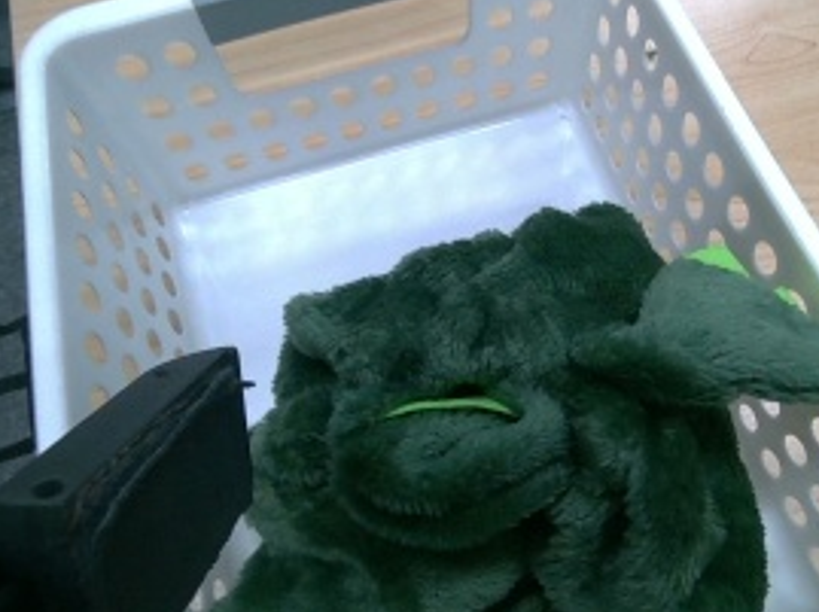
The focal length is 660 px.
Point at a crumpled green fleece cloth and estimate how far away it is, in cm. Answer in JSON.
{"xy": [509, 476], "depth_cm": 11.8}
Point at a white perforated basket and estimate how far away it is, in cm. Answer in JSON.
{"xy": [132, 202], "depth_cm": 20.7}
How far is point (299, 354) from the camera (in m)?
0.160
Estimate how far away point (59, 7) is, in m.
0.287
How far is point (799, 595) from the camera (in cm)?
18.6
